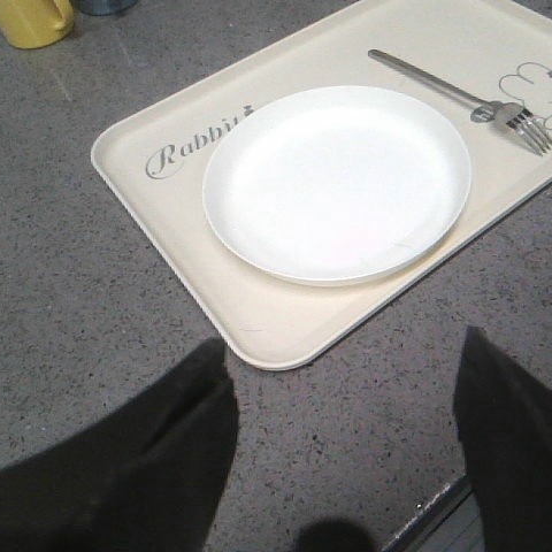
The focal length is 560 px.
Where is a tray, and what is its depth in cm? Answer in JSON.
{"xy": [496, 48], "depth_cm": 48.2}
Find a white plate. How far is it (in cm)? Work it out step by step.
Pixel: (338, 183)
Edge pixels: (204, 185), (469, 185)
Span in the image = 469 - 204 = 265 px
True span ≈ 18.1 cm
Depth = focal length · true span / span in the image = 560 · 18.1 / 265 = 38.2 cm
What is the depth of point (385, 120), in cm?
43.1
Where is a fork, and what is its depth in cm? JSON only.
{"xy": [512, 114], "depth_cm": 41.3}
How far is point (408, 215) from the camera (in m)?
0.38
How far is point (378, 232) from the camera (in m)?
0.37
